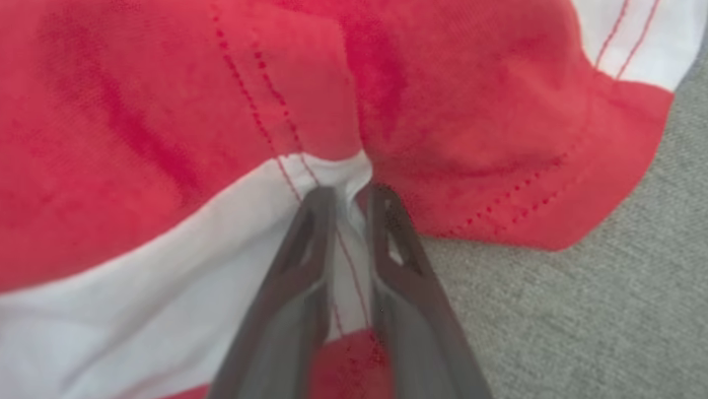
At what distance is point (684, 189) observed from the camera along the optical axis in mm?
110

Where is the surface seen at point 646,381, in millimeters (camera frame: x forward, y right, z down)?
(97, 58, 36)

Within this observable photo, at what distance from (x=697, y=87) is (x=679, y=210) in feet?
0.114

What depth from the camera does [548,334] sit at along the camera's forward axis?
0.326 ft

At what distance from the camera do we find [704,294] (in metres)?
0.102

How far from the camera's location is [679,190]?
0.110 m

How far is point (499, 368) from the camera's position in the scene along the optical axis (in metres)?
0.097

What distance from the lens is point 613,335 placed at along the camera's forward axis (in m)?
0.100

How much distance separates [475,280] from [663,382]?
0.042 metres

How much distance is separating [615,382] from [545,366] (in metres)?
0.014

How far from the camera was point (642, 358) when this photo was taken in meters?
0.098

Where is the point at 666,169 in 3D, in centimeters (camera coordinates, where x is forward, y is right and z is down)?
(11.2, 7.2, -0.7)

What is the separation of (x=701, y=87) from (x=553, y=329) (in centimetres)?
7.4

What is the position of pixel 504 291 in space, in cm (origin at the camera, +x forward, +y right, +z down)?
(10.2, 3.1, 1.9)

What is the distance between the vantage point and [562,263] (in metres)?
0.104

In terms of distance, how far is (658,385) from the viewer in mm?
96
